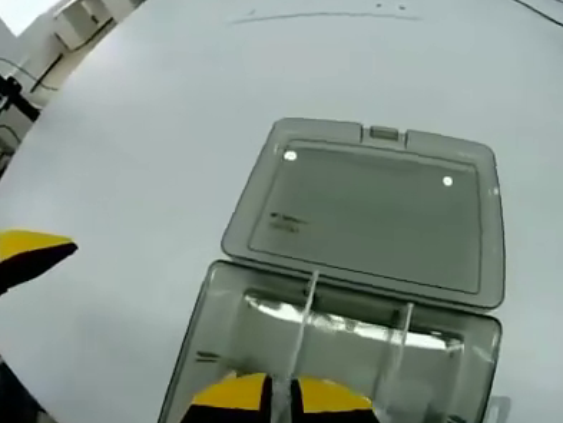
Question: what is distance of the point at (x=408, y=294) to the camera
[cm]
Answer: around 14.0 cm

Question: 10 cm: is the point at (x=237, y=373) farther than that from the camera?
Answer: yes

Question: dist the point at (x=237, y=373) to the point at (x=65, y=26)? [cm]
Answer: around 489.8 cm

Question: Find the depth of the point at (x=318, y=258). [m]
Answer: around 0.169 m

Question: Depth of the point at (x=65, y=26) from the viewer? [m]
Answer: around 2.853 m

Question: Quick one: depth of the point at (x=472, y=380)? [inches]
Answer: around 4.6 in

